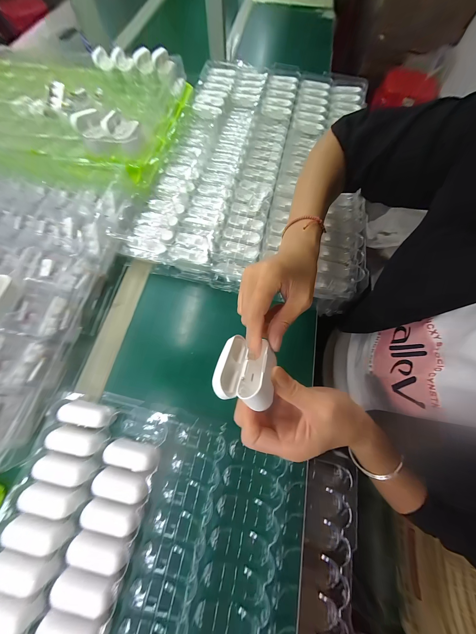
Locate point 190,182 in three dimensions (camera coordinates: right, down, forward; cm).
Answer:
(-9.0, -25.4, 39.2)

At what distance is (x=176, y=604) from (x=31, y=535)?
17.0 centimetres

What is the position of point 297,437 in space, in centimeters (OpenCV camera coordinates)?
(5.2, 10.5, 18.2)

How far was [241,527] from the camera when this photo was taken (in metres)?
0.24

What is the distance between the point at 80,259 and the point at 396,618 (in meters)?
1.14

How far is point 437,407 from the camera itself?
7.95 inches

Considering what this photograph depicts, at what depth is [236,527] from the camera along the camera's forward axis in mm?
244

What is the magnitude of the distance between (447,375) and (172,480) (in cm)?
32.3

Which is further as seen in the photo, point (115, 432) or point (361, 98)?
point (361, 98)

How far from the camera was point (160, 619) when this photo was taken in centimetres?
21.5

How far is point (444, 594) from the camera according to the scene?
47.8 cm

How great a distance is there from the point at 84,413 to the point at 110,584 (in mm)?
169

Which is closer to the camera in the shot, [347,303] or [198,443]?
[198,443]

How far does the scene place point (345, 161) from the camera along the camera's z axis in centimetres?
27.1

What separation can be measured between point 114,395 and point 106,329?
0.351 ft

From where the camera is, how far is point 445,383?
193 millimetres

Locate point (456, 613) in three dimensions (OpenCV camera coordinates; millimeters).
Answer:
(474, 643, 450)

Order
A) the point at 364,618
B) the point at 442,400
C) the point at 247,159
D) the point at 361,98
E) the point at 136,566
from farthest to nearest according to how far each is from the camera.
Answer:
1. the point at 364,618
2. the point at 361,98
3. the point at 247,159
4. the point at 136,566
5. the point at 442,400

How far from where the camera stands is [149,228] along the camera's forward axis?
1.151ft

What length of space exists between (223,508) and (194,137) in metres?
0.65

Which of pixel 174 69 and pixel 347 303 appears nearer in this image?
pixel 347 303

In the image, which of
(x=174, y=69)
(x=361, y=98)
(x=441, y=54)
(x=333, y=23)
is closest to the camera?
(x=361, y=98)

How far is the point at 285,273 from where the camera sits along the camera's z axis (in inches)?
7.50
